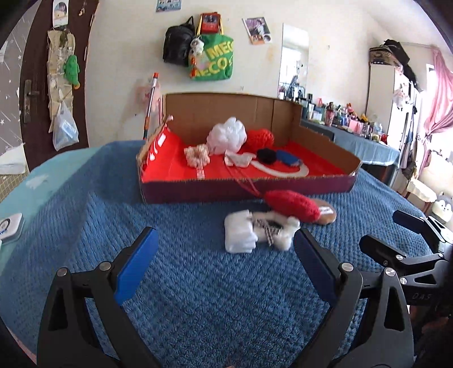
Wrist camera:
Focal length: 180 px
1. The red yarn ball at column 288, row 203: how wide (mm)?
31 mm, roughly.
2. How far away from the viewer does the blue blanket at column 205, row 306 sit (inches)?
Roughly 4.2 in from the viewpoint.
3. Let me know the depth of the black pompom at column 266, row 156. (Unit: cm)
35.5 cm, roughly.
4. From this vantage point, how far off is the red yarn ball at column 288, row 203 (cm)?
19.5 cm.
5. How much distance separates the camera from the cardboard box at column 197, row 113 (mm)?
The cardboard box at column 197, row 113 sits about 408 mm away.
